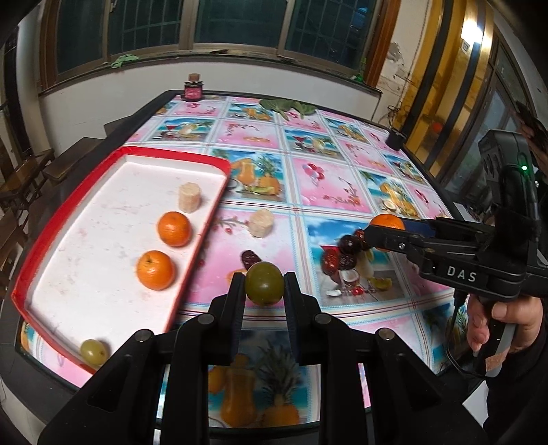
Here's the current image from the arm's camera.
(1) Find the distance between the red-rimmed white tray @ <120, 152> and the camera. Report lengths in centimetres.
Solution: 28.2
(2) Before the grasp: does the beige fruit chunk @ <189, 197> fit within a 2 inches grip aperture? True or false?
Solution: True
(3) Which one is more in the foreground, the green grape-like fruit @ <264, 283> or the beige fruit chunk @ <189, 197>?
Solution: green grape-like fruit
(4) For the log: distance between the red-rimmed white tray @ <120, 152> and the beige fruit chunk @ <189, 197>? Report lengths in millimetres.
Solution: 188
